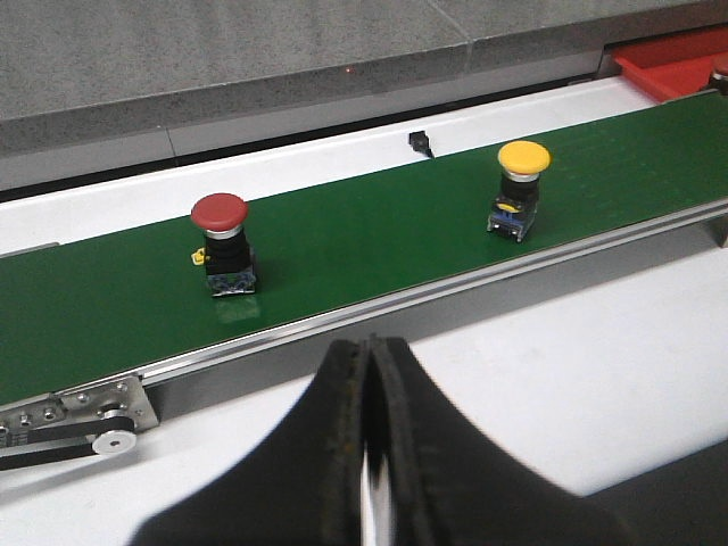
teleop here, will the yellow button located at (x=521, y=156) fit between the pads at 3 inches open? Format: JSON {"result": true}
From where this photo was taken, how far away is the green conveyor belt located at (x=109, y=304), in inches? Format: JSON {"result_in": 16.6}
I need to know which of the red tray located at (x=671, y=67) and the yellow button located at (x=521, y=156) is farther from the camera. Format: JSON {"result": "red tray"}
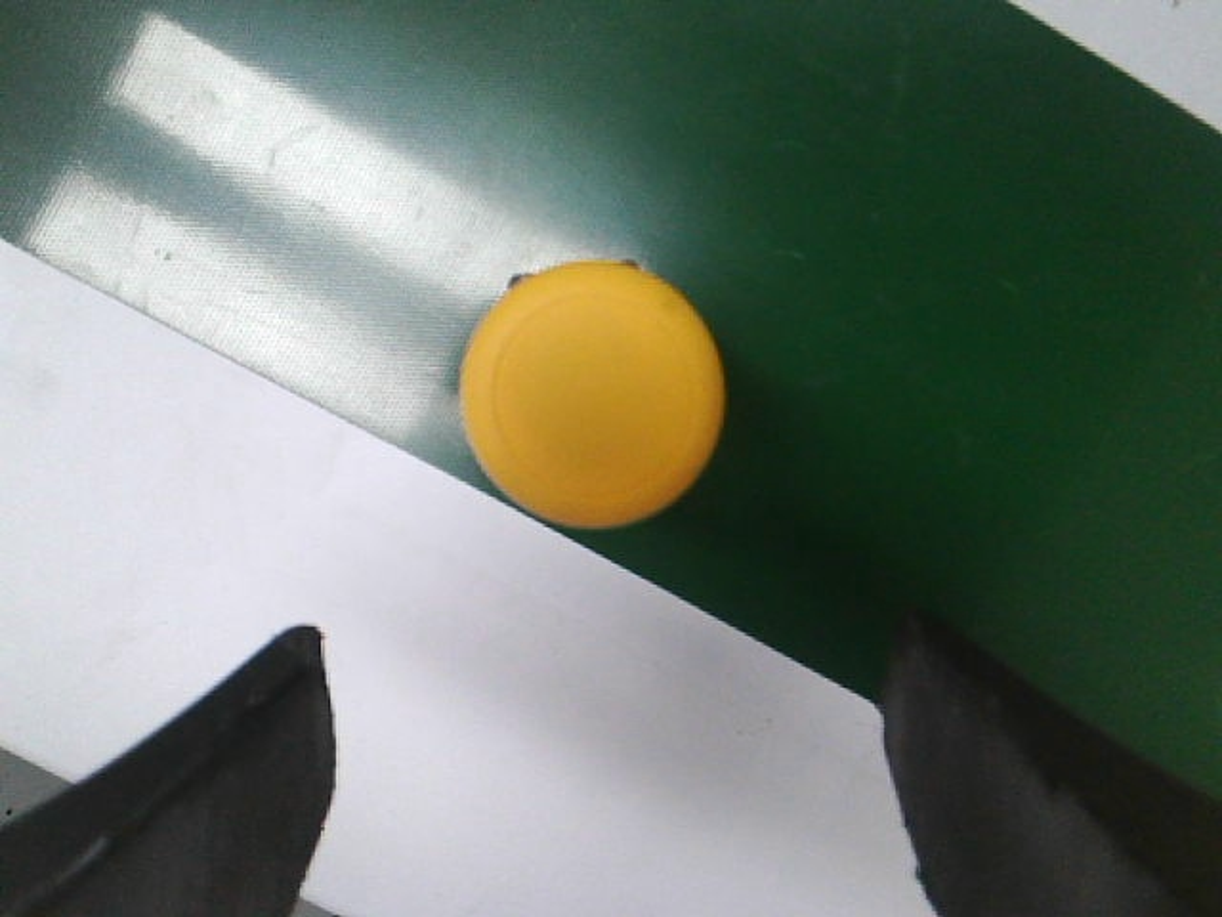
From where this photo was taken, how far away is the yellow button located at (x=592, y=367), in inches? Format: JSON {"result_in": 5.5}
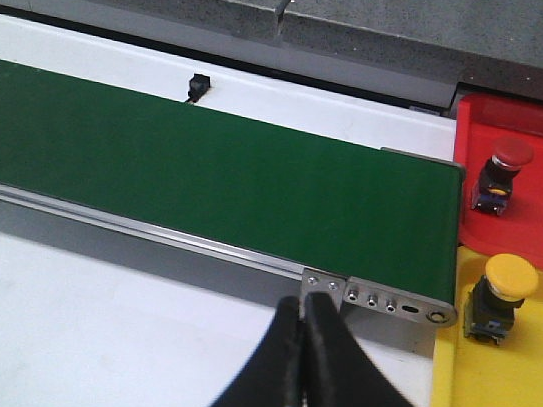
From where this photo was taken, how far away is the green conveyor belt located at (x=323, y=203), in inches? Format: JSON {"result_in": 16.0}
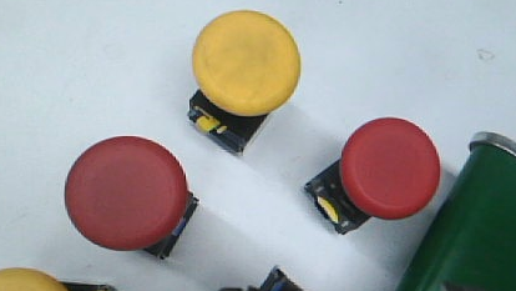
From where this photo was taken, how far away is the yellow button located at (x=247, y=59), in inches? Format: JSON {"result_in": 8.5}
